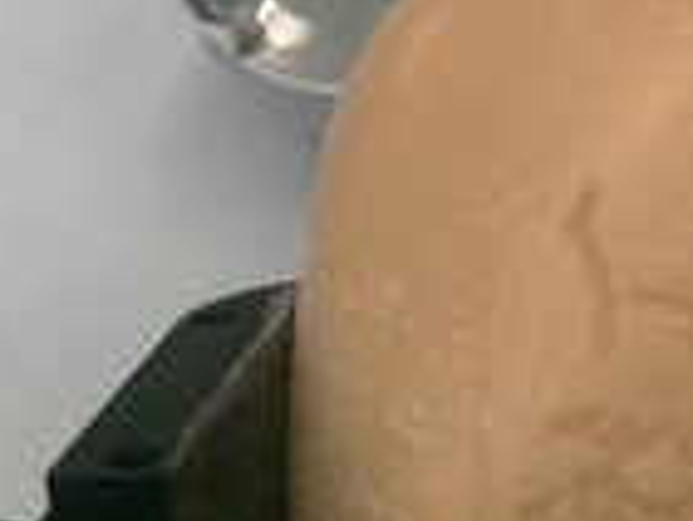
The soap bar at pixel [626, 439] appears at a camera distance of 76 millimetres.
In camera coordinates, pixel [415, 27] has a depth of 100 millimetres.
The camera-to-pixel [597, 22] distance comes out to 91 millimetres.
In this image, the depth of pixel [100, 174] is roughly 252 millimetres.
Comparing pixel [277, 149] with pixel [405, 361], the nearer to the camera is pixel [405, 361].
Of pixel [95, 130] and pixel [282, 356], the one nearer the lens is pixel [282, 356].
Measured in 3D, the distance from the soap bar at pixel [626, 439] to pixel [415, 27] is 44 millimetres.
